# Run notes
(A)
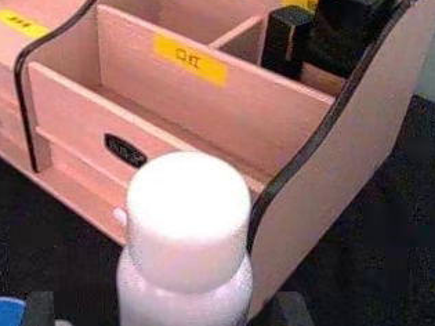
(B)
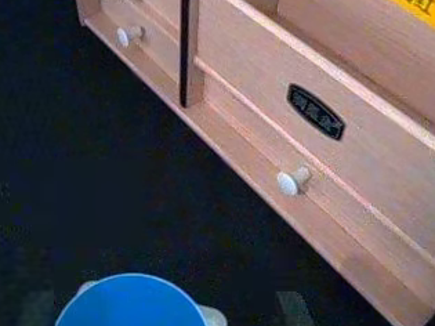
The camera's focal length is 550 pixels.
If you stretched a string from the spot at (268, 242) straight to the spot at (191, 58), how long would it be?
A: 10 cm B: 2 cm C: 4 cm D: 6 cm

A: 10 cm

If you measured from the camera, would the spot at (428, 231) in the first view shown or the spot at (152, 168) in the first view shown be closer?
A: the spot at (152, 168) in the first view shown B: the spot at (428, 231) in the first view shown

A: the spot at (152, 168) in the first view shown

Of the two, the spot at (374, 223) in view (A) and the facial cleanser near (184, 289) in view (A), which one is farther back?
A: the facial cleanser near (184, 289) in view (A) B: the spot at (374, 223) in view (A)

B: the spot at (374, 223) in view (A)

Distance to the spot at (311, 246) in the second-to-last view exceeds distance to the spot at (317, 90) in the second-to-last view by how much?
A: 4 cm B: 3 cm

A: 4 cm

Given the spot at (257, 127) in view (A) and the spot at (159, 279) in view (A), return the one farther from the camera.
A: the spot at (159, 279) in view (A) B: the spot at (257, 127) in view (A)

B: the spot at (257, 127) in view (A)

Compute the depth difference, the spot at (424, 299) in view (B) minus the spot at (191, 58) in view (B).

-4 cm

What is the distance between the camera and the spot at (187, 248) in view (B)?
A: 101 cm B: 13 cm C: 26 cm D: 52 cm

C: 26 cm

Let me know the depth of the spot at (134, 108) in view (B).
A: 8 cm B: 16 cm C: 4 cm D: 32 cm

D: 32 cm

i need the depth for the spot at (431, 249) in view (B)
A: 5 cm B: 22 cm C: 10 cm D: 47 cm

B: 22 cm

